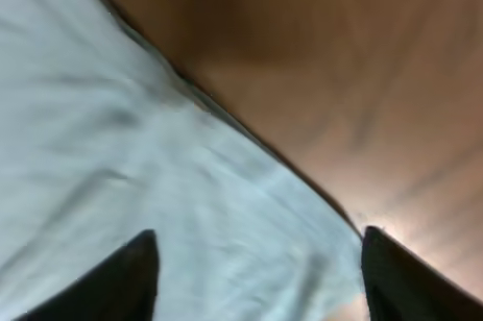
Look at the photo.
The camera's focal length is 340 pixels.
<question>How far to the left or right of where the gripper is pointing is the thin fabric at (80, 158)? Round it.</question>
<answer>Estimate: 10 cm to the left.</answer>
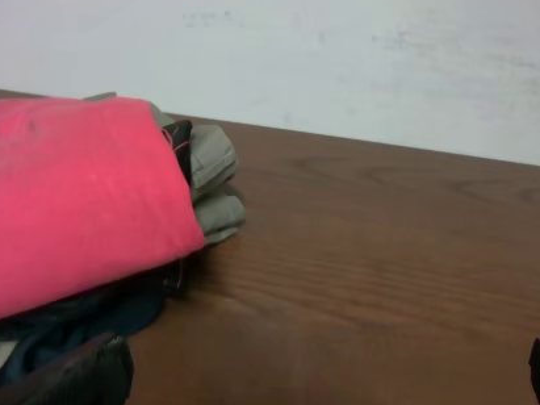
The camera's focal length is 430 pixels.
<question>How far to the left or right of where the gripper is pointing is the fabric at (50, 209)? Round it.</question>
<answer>Estimate: 14 cm to the left.</answer>
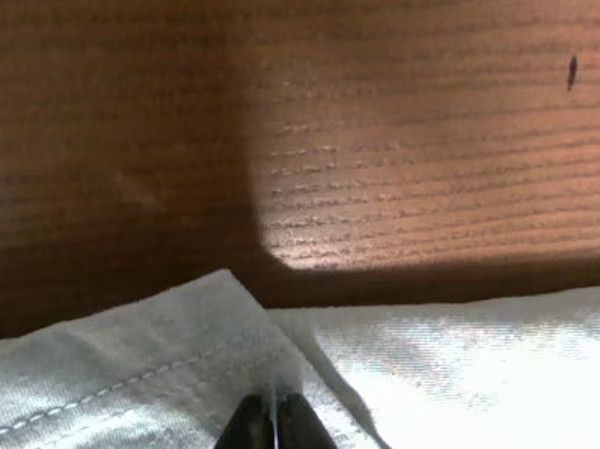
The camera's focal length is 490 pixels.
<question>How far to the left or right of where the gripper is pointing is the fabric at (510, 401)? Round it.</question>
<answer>Estimate: 6 cm to the right.</answer>
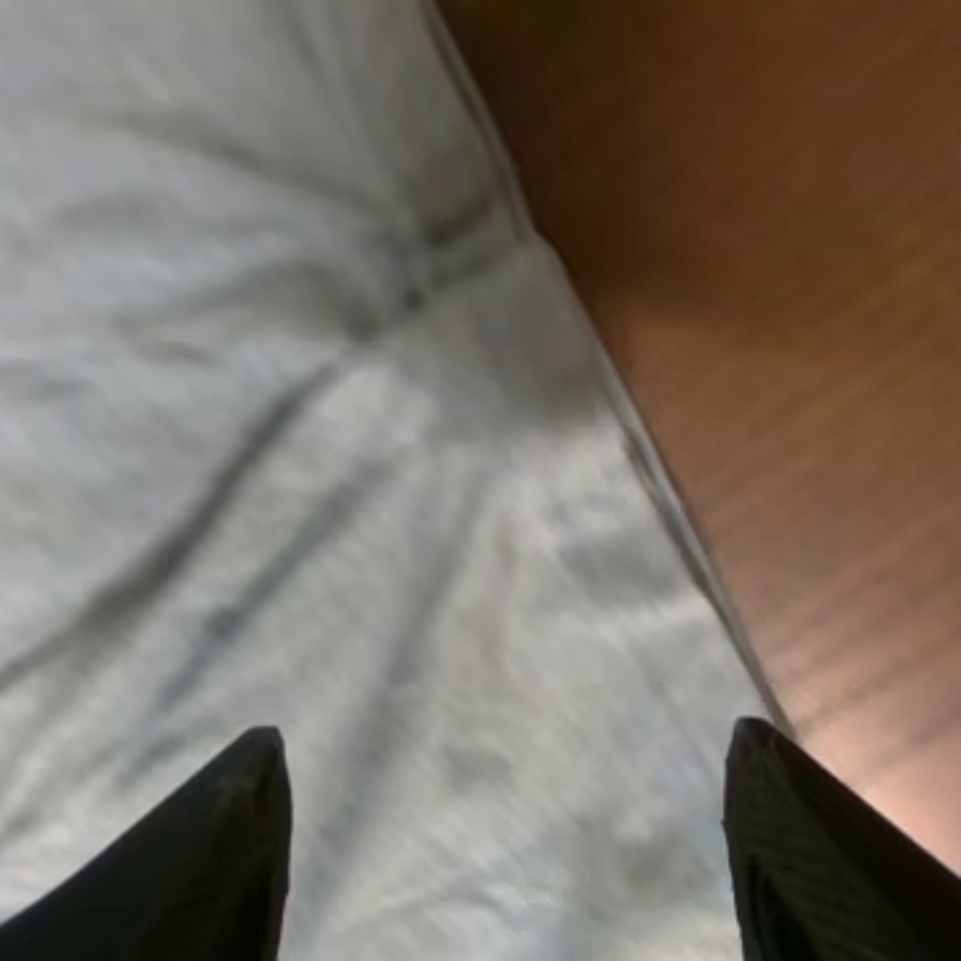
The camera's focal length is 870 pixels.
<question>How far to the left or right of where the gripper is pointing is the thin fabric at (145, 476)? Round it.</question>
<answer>Estimate: 7 cm to the left.</answer>
